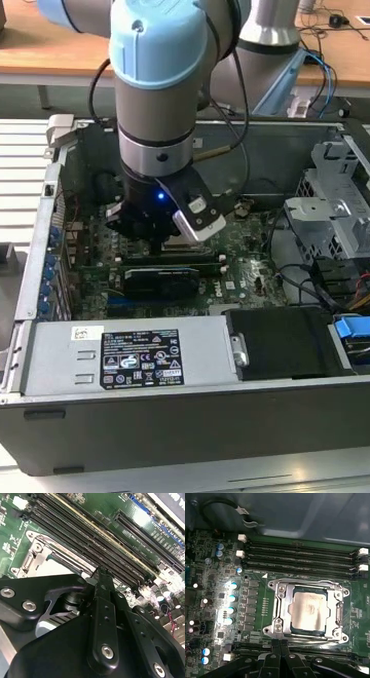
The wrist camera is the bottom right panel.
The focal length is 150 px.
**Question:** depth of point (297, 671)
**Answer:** ~0.09 metres

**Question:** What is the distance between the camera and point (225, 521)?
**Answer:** ~0.17 metres

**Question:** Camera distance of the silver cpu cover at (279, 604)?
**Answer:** ~0.18 metres

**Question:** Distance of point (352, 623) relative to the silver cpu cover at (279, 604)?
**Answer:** ~0.09 metres

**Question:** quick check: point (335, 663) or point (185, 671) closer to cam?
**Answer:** point (335, 663)

